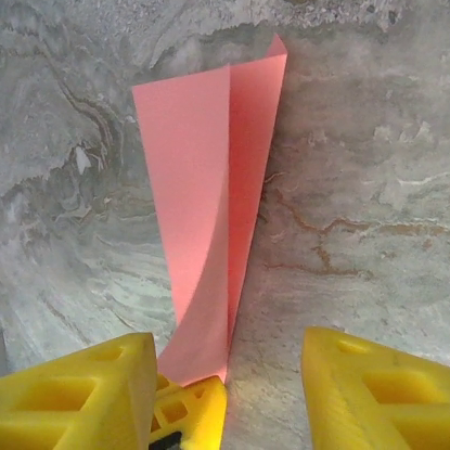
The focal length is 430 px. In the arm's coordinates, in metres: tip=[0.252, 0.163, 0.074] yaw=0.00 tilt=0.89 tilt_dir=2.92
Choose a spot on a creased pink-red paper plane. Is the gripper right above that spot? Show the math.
Creased pink-red paper plane: at (205, 121)
Going straight down, the gripper lands at: (378, 268)
Gap right in the picture ≈ -0.070 m
Gap up in the picture ≈ 0.041 m
Picture right, in the arm's axes = (cos(yaw), sin(yaw)) = (cos(0.00), sin(0.00)) = (1.000, 0.000)
Picture up, in the arm's axes = (-sin(yaw), cos(yaw)) = (0.000, 1.000)
Move = gap right × picture right + gap up × picture up = -0.070 × (1.000, 0.000) + 0.041 × (0.000, 1.000) = (-0.070, 0.041) m
Goal = tip + move = (0.252, 0.163) + (-0.070, 0.041) = (0.182, 0.204) m
Distance to move = √((-0.070)² + 0.041²) = 0.081 m
Lined up (within 0.02 m)? 0.081 ≥ 0.02, so no
